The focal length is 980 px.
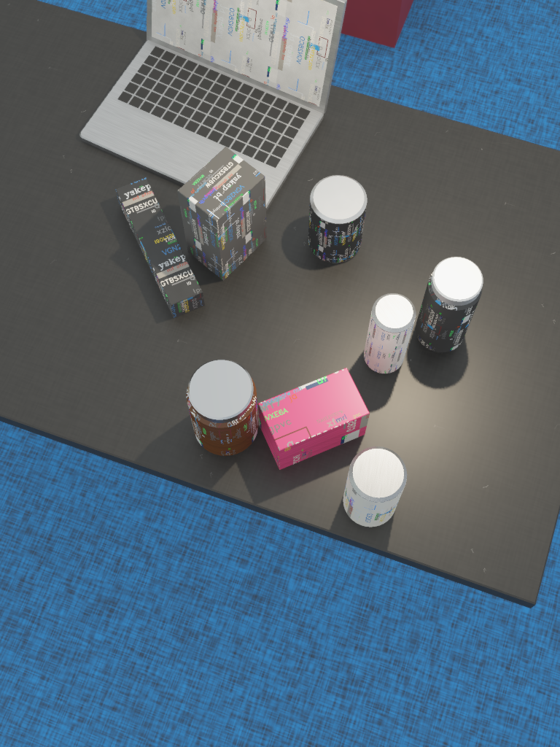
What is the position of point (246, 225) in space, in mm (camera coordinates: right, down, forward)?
(-43, -194, 1282)

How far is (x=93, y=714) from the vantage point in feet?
6.322

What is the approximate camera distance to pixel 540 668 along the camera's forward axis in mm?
1960

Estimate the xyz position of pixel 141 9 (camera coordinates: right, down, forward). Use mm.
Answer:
(-370, -973, 2623)

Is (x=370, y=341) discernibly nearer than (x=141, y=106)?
Yes

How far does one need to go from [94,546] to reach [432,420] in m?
1.033

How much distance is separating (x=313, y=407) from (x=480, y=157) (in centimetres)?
49.3

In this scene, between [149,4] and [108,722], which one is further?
[108,722]

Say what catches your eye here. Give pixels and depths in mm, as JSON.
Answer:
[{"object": "box", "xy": [160, 248], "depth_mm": 1318}]

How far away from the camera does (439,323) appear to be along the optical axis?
4.007 ft

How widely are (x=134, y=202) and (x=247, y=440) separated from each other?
0.378 metres

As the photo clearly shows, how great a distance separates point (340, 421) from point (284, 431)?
6.9 cm

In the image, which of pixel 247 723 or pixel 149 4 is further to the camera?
pixel 247 723

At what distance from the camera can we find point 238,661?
1.966 metres

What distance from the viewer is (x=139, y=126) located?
142.9cm

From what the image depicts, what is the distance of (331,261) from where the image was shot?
4.415ft

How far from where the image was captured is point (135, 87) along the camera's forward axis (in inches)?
57.27

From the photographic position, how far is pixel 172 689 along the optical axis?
1.945 m
